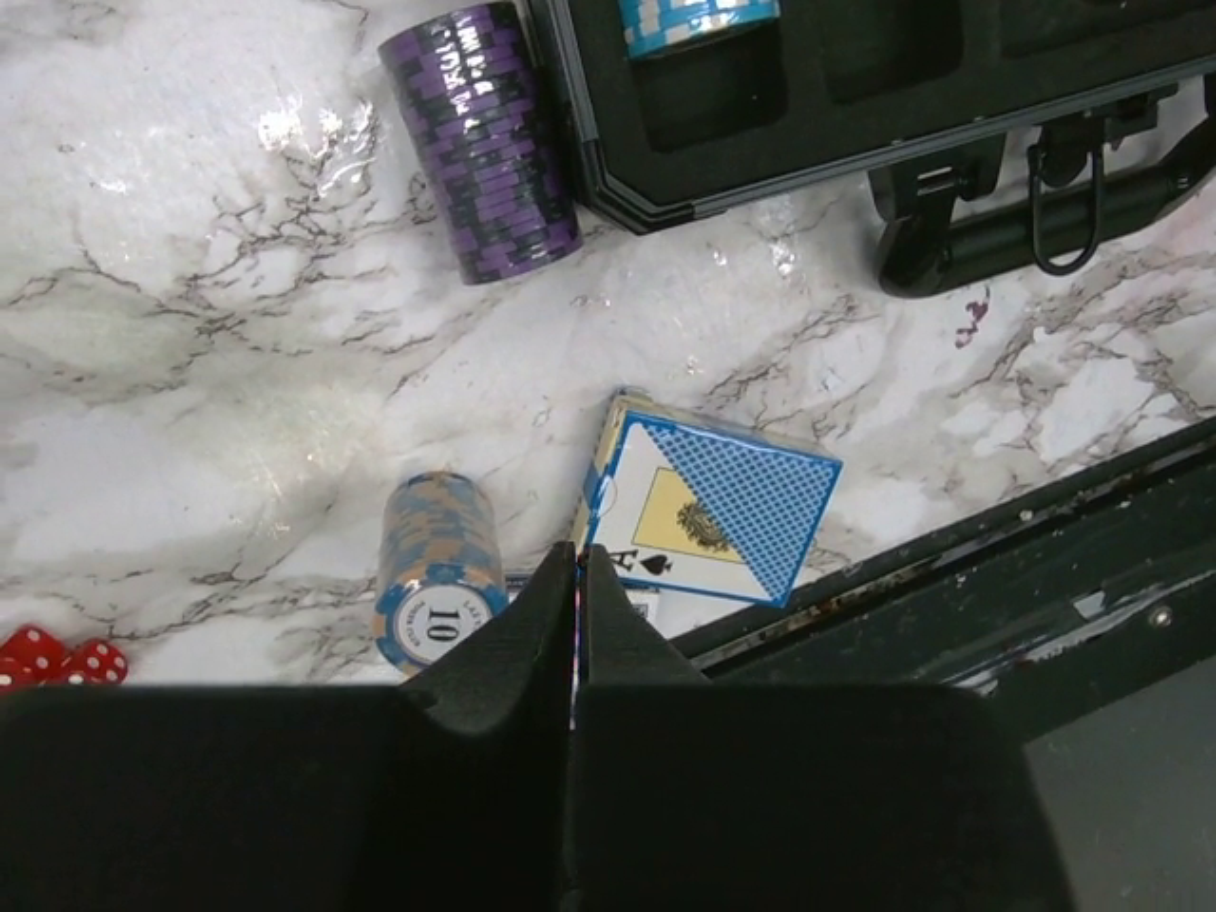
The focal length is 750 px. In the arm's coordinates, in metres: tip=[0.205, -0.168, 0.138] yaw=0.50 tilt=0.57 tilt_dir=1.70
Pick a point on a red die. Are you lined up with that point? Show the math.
Red die: pixel (31, 646)
Spot straight below the gripper: (513, 400)
Gap right in the image: about -0.169 m
Gap up in the image: about -0.076 m
Image right, in the arm's axes = (cos(yaw), sin(yaw)) = (cos(0.50), sin(0.50)) = (0.878, 0.479)
Image up, in the arm's axes = (-sin(yaw), cos(yaw)) = (-0.479, 0.878)
Move = gap right * image right + gap up * image up = -0.169 * (0.878, 0.479) + (-0.076) * (-0.479, 0.878) = (-0.112, -0.148) m
Target = tip + move = (0.205, -0.168) + (-0.112, -0.148) = (0.093, -0.316) m
Length of the move = sqrt((-0.112)^2 + (-0.148)^2) = 0.186 m
Lined up (within 0.02 m)? 0.186 >= 0.02, so no
